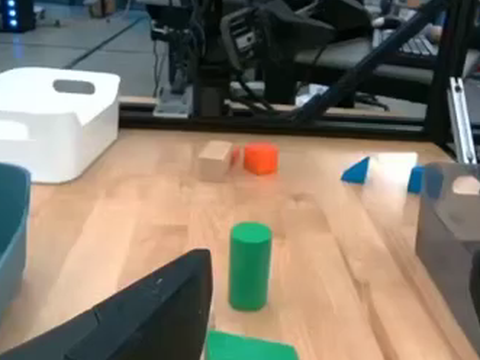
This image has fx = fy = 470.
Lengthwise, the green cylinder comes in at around 6.5 cm.
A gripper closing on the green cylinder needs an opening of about 2.7 cm.
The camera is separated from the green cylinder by 32.9 cm.
